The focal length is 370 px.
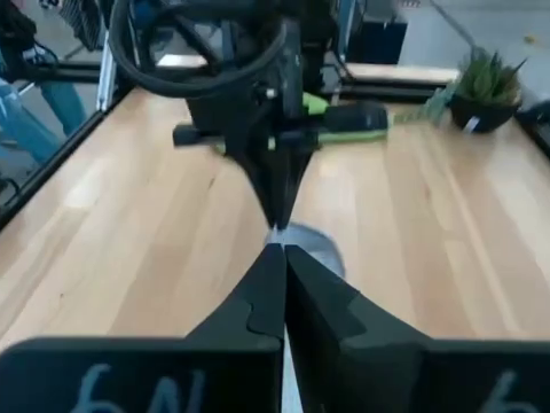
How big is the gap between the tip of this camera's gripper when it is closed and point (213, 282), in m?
0.280

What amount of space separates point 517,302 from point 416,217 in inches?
5.30

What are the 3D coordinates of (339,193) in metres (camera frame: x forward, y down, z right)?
(0.495, -0.017, 0.083)

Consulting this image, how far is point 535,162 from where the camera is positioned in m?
0.569

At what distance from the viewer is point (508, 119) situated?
0.618 meters

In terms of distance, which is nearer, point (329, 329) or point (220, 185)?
point (329, 329)

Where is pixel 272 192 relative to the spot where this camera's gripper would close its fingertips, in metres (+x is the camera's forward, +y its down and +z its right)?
(0.202, -0.031, -0.005)

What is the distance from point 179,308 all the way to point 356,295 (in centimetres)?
30.6

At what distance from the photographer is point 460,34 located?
11.896 ft

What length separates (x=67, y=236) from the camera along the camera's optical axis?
414mm

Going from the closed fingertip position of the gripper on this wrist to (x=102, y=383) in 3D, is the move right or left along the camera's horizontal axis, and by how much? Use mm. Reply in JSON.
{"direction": "left", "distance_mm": 18}

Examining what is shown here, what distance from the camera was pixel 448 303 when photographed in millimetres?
372

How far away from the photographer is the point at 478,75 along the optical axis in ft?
1.905

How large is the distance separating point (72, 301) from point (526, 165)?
2.015 ft

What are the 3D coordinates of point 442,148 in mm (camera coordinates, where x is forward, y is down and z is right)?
(589, -88, 254)

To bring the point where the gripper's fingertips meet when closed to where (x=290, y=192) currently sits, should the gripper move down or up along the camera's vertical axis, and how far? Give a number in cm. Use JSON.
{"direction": "up", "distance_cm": 3.1}

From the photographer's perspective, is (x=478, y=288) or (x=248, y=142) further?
(x=478, y=288)

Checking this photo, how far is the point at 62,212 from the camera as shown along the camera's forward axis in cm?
44.4

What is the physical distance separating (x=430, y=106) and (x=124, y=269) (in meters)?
0.555

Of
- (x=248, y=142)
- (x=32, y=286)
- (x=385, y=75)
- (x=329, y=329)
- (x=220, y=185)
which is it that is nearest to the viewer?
(x=329, y=329)

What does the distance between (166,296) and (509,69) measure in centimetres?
57.4

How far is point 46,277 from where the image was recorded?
370 mm

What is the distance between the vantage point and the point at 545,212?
0.482 metres

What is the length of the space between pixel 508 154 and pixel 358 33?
5.639ft

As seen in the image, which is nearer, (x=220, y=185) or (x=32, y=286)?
(x=32, y=286)

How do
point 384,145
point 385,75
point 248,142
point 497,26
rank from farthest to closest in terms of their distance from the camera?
point 497,26
point 385,75
point 384,145
point 248,142

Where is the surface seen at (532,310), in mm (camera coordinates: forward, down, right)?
(370, 98, 242)
